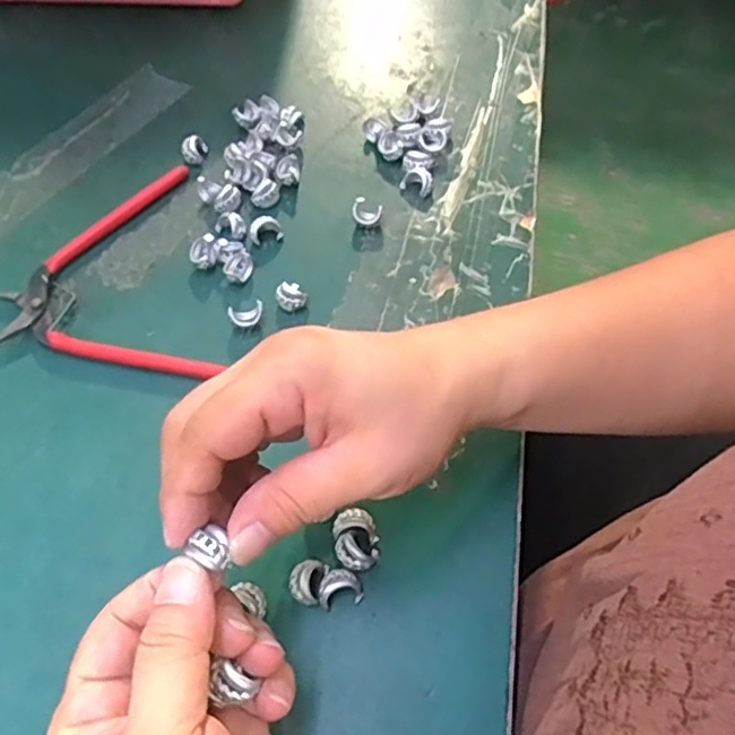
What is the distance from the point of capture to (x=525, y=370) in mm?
247

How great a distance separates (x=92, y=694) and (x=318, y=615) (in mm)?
101

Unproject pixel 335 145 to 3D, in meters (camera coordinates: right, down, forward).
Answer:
(-0.020, -0.140, 0.424)

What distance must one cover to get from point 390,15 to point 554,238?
88.7 cm

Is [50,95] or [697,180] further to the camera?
[697,180]

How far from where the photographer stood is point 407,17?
47.7 centimetres

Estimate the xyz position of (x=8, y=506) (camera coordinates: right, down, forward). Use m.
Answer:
(-0.166, 0.064, 0.311)

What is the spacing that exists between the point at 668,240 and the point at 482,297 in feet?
3.615

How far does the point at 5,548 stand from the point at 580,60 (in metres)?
1.536

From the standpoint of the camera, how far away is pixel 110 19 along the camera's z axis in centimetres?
49.5

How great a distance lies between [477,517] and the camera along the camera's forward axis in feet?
0.994

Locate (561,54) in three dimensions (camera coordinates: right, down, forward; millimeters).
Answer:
(423, -682, 1465)

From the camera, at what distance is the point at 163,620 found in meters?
0.201

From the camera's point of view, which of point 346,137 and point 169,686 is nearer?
point 169,686

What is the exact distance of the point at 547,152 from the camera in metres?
1.391

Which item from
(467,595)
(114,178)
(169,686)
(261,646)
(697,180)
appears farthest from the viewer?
(697,180)

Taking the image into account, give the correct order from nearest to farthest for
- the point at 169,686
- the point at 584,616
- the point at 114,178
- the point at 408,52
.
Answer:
1. the point at 169,686
2. the point at 584,616
3. the point at 114,178
4. the point at 408,52

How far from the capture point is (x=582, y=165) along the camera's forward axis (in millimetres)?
1371

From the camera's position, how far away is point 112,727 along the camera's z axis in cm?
19.9

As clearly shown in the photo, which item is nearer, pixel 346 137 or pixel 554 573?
pixel 554 573

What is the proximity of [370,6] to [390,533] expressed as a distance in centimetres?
38.8

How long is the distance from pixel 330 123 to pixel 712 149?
1247 mm

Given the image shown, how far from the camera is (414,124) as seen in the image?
41.3 cm
